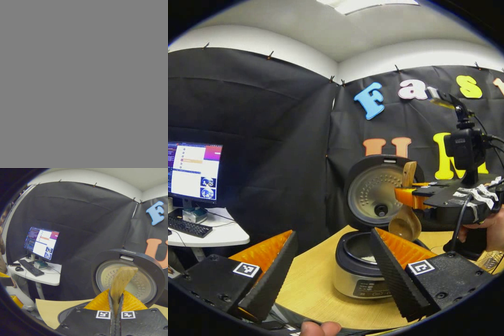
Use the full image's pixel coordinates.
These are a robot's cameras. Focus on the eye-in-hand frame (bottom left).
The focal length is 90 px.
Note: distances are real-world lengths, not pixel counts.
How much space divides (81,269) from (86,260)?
0.467ft

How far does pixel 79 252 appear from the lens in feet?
3.417

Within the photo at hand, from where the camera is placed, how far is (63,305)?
1.147 feet

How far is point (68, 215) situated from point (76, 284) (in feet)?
3.336

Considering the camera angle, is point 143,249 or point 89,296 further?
point 89,296

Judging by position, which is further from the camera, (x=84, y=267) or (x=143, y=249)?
(x=84, y=267)

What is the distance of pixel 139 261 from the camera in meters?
0.125

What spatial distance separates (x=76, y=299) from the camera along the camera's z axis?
100.7cm

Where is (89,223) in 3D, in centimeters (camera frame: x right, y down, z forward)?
(4.3, -39.2, 99.0)

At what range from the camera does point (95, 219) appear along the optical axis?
0.988m

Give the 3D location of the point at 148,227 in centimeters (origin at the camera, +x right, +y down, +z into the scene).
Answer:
(69.7, -35.0, 73.2)

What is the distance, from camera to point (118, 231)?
989 millimetres

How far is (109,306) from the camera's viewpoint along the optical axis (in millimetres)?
79

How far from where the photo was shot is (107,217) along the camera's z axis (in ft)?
3.237

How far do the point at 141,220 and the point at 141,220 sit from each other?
0.42 inches

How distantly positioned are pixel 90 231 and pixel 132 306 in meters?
1.001

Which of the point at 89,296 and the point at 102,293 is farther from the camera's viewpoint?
the point at 89,296
